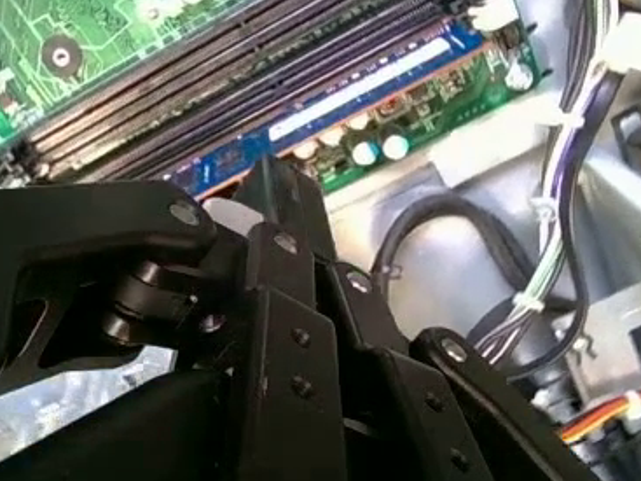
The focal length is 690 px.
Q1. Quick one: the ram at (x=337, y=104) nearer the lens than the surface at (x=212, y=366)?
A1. No

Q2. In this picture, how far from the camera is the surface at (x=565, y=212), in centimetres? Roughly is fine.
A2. 21 centimetres

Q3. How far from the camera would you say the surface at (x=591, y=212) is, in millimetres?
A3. 253 millimetres

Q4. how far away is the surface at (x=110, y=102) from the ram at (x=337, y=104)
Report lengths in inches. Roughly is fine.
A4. 3 inches

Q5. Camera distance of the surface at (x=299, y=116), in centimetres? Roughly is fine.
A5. 19 centimetres

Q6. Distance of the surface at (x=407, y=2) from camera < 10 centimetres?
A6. No

